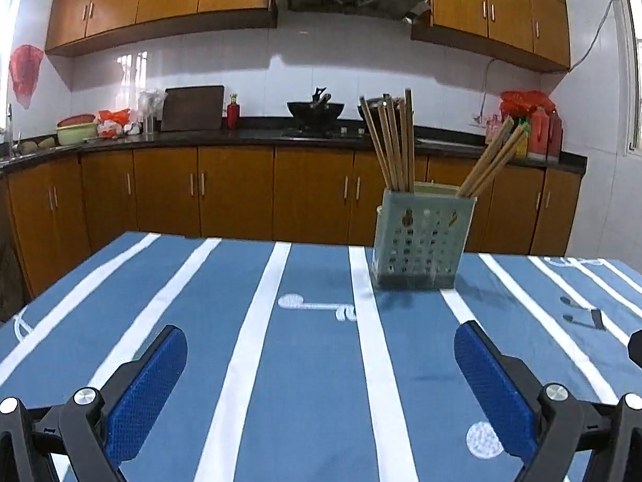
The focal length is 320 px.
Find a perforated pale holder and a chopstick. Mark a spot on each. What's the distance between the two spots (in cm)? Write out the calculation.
Perforated pale holder: pixel (422, 227), depth ≈ 41.5 cm
Chopstick: pixel (506, 154), depth ≈ 35.8 cm
Difference in the image plane ≈ 14.0 cm
Depth difference = 41.5 - 35.8 = 5.7 cm
Distance = sqrt(difference in the image plane^2 + depth difference^2) = sqrt(14.0^2 + 5.7^2) = 15.1 cm
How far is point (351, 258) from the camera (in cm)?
54.2
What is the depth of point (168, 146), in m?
1.428
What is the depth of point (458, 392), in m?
0.259
